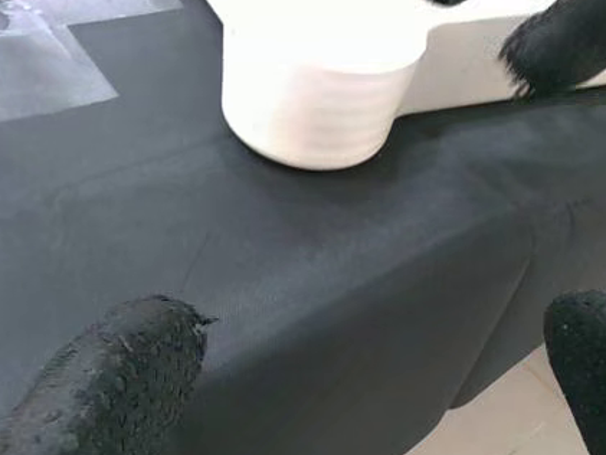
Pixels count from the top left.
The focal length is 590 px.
> Is the spot at (396, 212) nearer the camera than the spot at (58, 362) is? Return a boolean.
False
> Can you tell me whether the spot at (222, 95) or the spot at (53, 336) is closer to the camera?
The spot at (53, 336) is closer.
> Need the farther of the spot at (547, 15) and the spot at (212, 170) from the camera.
The spot at (212, 170) lies farther out.
> Calculate the distance from the spot at (396, 212) to the spot at (233, 74). Give it in inches.
Close to 3.1 in.
